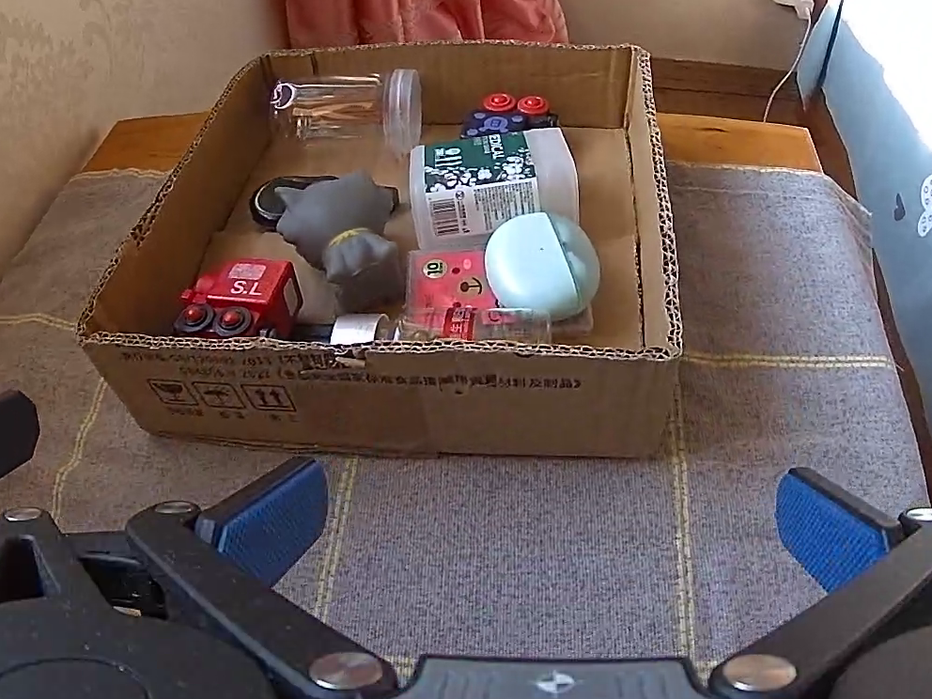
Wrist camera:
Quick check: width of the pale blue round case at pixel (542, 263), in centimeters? 5 centimeters
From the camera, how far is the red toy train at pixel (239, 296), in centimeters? 29 centimeters
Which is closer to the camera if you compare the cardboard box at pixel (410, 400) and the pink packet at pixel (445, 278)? the cardboard box
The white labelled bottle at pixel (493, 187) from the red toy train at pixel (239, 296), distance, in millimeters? 130 millimeters
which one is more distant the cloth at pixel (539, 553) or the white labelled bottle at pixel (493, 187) the white labelled bottle
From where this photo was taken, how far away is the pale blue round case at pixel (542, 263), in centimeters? 31 centimeters
